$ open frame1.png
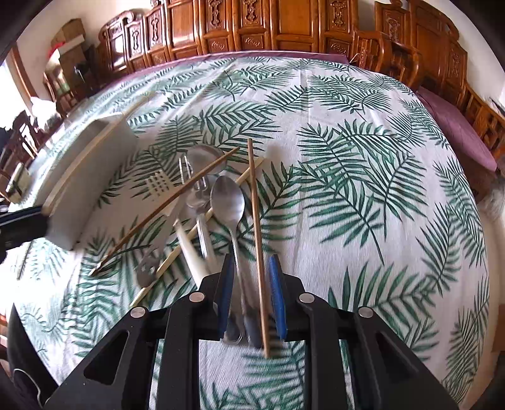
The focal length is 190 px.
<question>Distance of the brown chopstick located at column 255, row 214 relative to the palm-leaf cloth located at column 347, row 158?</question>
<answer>12.6 cm.</answer>
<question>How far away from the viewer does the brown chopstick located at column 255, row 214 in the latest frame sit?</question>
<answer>16.2 cm.</answer>
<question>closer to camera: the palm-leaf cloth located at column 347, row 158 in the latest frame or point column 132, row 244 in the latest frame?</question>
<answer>Point column 132, row 244 in the latest frame.</answer>
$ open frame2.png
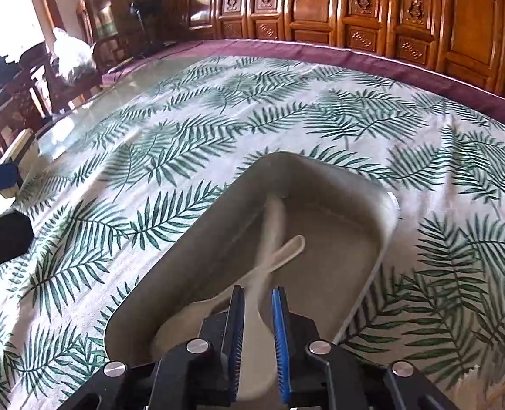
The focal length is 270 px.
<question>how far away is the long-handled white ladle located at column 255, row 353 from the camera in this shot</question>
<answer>16.4 cm.</answer>
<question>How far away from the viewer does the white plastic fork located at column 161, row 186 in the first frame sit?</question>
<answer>19.8 cm.</answer>
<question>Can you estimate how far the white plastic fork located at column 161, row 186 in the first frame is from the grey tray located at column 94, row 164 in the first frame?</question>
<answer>10.7 cm.</answer>
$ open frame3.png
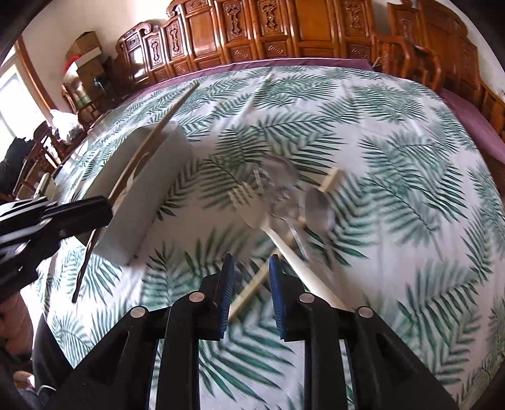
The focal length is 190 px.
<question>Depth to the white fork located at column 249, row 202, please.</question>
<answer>20.0 cm.</answer>
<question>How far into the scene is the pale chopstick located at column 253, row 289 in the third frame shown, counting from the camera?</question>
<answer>15.4 cm.</answer>
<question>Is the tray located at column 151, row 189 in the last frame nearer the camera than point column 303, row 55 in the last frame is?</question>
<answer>Yes.</answer>
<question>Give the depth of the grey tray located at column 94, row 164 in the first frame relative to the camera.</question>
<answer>18.3 cm.</answer>
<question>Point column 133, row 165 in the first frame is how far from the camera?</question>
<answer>22.4 cm.</answer>
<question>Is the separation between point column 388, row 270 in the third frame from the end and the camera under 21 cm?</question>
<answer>Yes.</answer>
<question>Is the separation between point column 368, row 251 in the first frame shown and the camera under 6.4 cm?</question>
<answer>No.</answer>
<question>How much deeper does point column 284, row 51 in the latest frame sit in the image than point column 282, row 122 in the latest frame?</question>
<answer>55.5 cm.</answer>
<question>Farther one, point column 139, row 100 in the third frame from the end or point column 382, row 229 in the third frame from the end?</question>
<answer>Point column 139, row 100 in the third frame from the end.</answer>
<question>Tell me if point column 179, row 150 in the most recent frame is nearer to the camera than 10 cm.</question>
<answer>No.</answer>
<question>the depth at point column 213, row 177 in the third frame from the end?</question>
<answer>17.9 cm.</answer>
